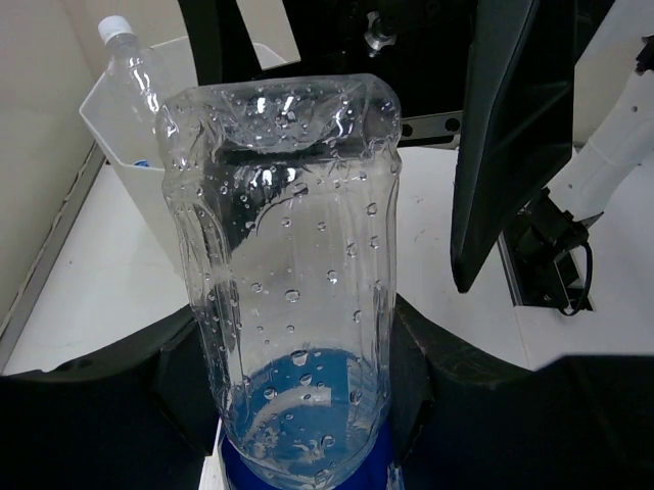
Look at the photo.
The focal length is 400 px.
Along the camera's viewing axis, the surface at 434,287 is 24.4 inches out.
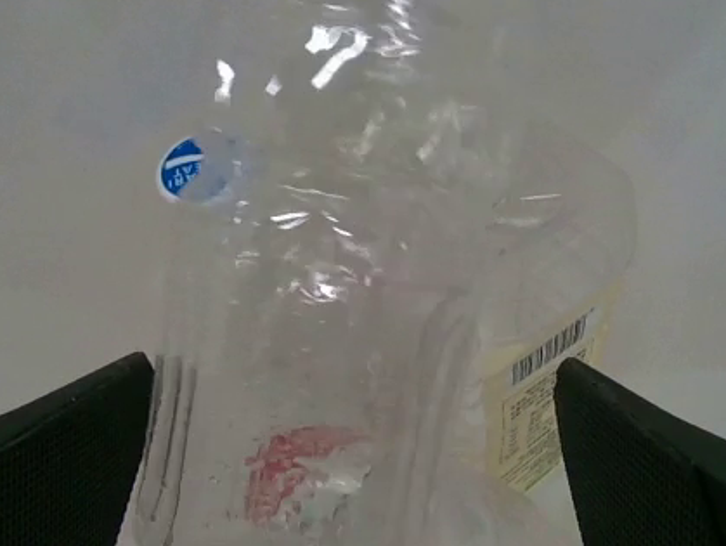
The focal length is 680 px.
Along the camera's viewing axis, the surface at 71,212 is 7.2 inches out.
